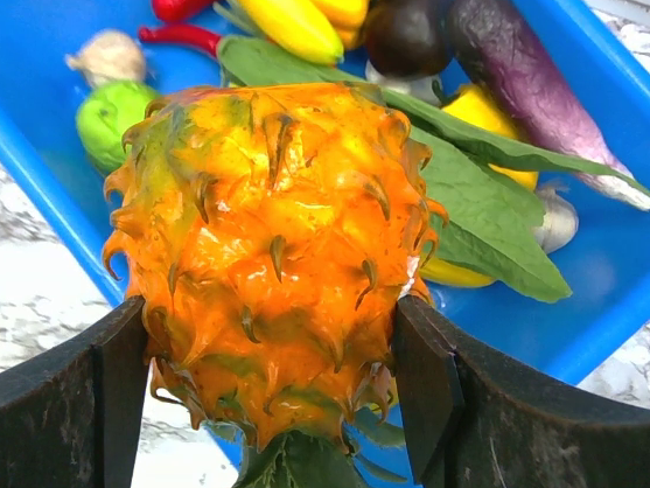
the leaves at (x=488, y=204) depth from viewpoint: 28.4 centimeters
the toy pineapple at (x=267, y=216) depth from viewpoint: 11.3 centimeters
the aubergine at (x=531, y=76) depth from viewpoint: 30.3 centimeters
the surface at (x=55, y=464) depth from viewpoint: 8.1 centimeters
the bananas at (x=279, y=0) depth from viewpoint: 30.9 centimeters
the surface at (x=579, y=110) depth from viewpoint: 30.4 centimeters
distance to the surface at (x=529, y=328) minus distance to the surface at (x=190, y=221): 19.7 centimeters
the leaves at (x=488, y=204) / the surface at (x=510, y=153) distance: 3.0 centimeters
